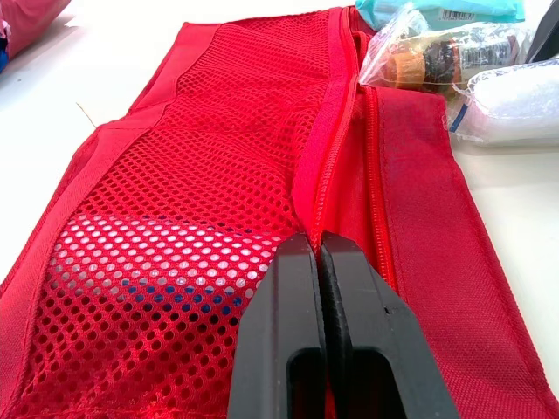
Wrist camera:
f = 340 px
Out of the surface at x=177, y=223 and the surface at x=129, y=320, closest to the camera is the surface at x=129, y=320.
Of the surface at x=244, y=269 and the surface at x=328, y=383, the more distant from the viewpoint is the surface at x=244, y=269.
The distance from the surface at x=177, y=223 to the surface at x=471, y=104 is 132 millimeters.
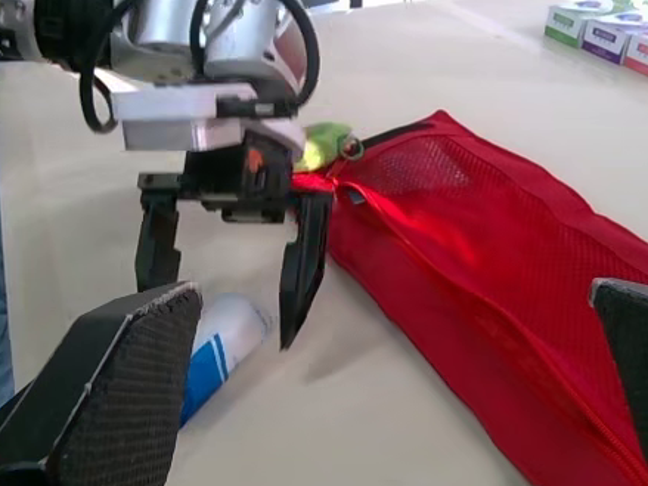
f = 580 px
Out of the surface at x=343, y=281 and the surface at x=297, y=365, closest to the camera is the surface at x=297, y=365.
Of the surface at x=186, y=318 and the surface at x=145, y=228, the more distant from the viewpoint is the surface at x=145, y=228.
The distance from the surface at x=499, y=194 to the surface at x=186, y=318 is 339 millimeters.
